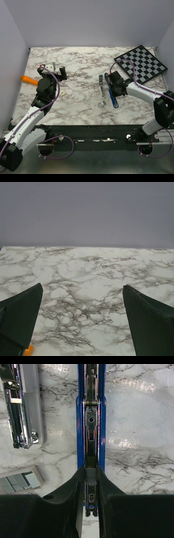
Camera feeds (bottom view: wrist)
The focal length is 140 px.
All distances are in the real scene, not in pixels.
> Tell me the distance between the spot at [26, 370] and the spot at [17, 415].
Just about 4.1 cm.
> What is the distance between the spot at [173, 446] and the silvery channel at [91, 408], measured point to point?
The distance is about 11.8 cm.
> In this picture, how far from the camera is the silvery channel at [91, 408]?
Depth: 13.4 cm.
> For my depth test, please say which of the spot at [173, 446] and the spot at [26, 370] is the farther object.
The spot at [173, 446] lies farther out.
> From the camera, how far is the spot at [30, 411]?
Depth: 15.0 cm.
